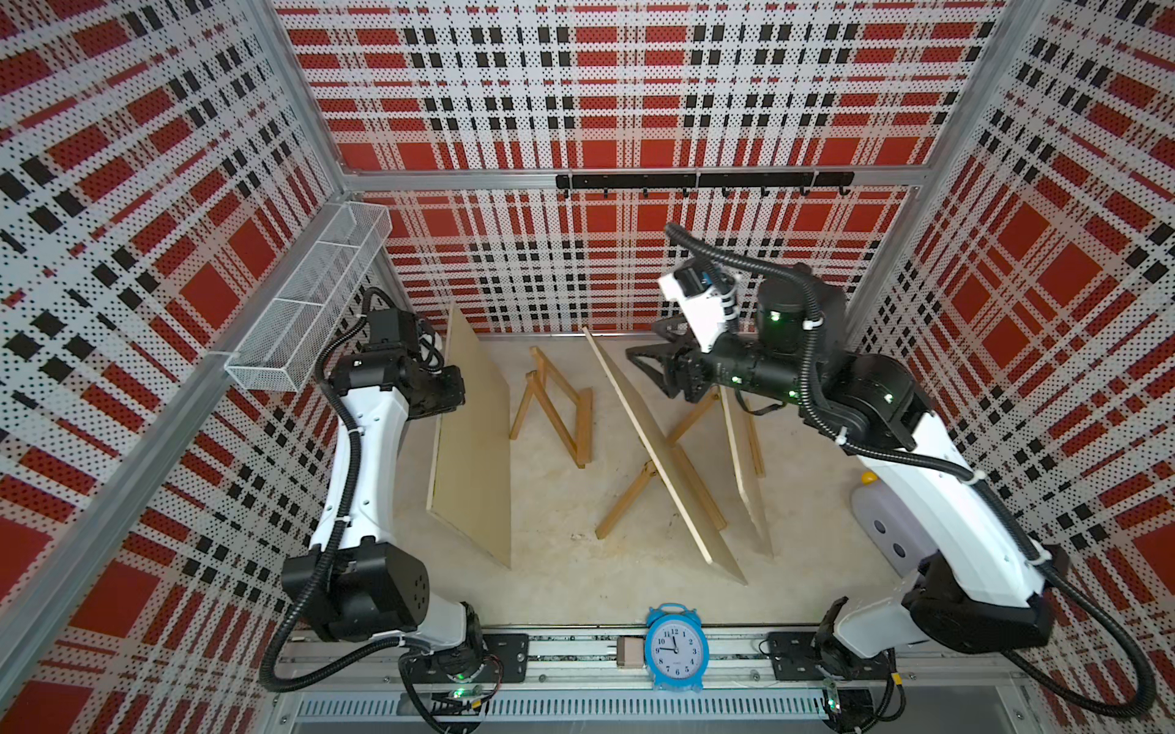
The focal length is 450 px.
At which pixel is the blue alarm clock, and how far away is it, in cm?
(677, 637), 75.0 cm
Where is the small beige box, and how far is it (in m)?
(630, 649), 0.740 m
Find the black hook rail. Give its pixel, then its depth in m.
(808, 181), 0.903 m
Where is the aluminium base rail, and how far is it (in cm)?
(534, 674), 74.0 cm
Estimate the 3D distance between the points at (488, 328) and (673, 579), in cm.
81.8
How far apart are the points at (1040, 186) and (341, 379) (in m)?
1.04
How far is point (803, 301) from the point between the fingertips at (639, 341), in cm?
22.2
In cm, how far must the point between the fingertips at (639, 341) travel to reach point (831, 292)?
23.7
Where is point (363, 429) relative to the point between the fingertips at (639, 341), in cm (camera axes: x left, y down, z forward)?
29.9, 10.1, -7.9
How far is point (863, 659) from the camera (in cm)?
62.3
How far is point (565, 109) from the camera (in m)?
0.82
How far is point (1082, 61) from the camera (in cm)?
63.7
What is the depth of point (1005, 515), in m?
0.38
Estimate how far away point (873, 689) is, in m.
0.72
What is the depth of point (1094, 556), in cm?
62.9
